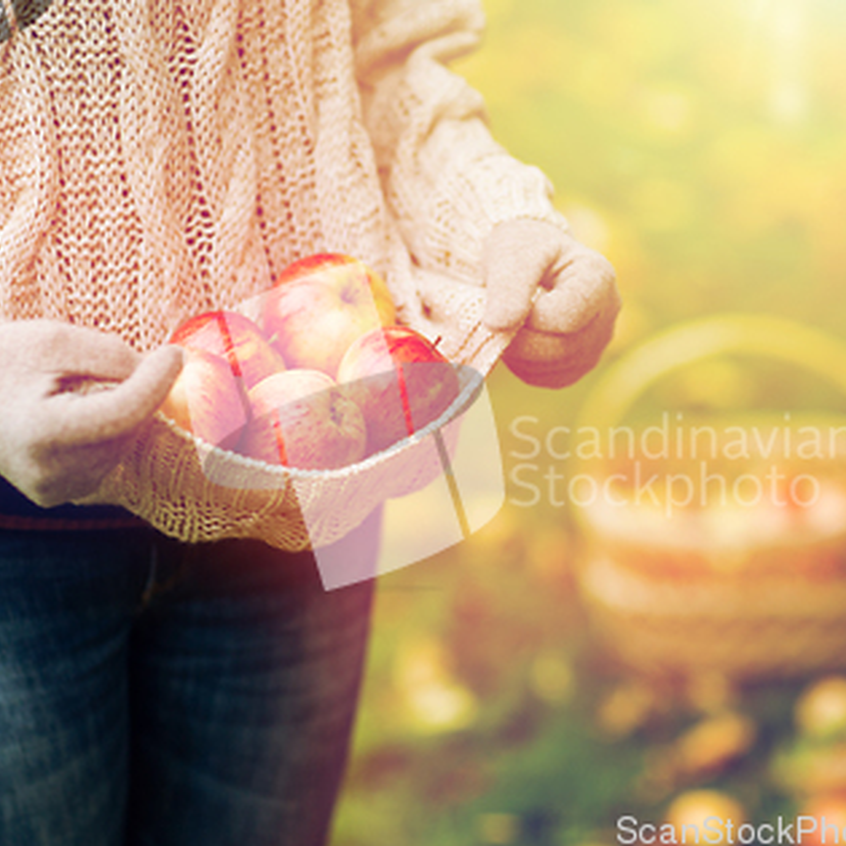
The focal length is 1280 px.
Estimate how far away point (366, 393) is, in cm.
74.7
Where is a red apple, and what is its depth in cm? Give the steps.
Location: (323, 310)
Endpoints: (272, 337), (382, 280)
Apparent span = √((382 - 272)² + (337 - 280)²) = 124 px
True span ≈ 7.9 cm
Depth = focal length · true span / apparent span = 1280 · 7.9 / 124 = 81.5 cm
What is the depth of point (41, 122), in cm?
75.1
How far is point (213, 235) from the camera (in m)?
0.82
